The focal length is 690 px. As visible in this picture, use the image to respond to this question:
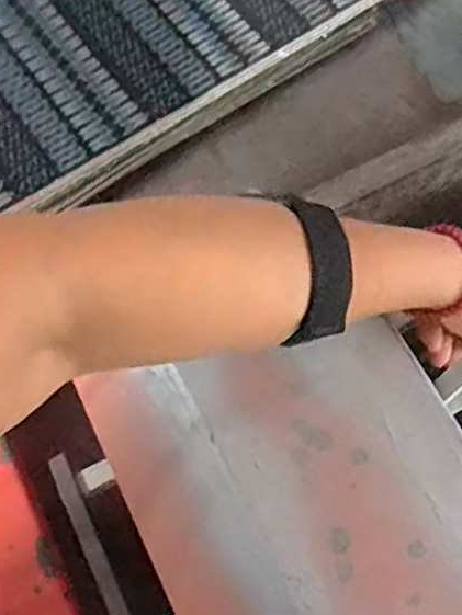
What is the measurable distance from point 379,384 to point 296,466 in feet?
0.222

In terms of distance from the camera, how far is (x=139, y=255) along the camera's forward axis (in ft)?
0.869

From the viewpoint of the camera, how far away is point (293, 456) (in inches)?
15.47

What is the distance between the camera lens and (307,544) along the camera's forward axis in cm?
36.8

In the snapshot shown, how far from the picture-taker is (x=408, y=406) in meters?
0.388

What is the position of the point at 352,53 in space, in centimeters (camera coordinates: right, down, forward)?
(10.7, -21.6, 59.7)

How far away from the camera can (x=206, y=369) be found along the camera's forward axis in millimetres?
427

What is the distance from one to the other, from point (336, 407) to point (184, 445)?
0.092 m

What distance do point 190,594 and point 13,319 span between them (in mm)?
217

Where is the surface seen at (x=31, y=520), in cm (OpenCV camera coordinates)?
(-12.4, 13.8, 46.5)

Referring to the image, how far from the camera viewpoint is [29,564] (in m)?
0.451

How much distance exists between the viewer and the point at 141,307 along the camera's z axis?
0.872 ft

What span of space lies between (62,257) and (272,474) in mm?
197

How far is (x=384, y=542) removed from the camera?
363mm

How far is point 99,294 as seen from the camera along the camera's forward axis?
256mm

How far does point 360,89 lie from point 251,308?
352mm

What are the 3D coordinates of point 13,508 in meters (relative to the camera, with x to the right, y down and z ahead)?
(-0.136, 0.131, 0.470)
